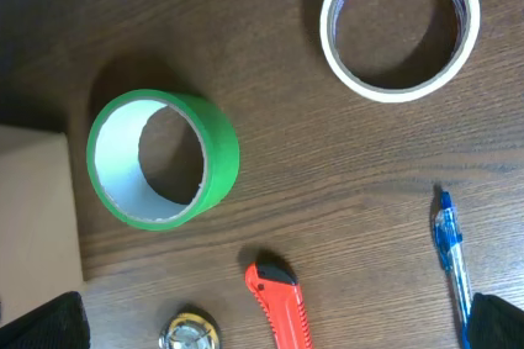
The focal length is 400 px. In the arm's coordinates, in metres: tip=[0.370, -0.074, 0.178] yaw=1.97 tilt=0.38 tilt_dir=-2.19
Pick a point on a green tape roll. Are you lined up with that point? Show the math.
Green tape roll: at (130, 197)
Where the gripper would land: (339, 189)
Gap right in the picture ≈ -0.142 m
Gap up in the picture ≈ -0.006 m
Picture right, in the arm's axes = (cos(yaw), sin(yaw)) = (cos(1.97), sin(1.97)) = (-0.389, 0.921)
Picture up, in the arm's axes = (-sin(yaw), cos(yaw)) = (-0.921, -0.389)
Move = gap right × picture right + gap up × picture up = -0.142 × (-0.389, 0.921) + (-0.006) × (-0.921, -0.389) = (0.061, -0.128) m
New position = tip + move = (0.370, -0.074) + (0.061, -0.128) = (0.431, -0.202) m
Distance to move = √(0.061² + (-0.128)²) = 0.142 m
Lined up (within 0.02 m)? 0.142 ≥ 0.02, so no
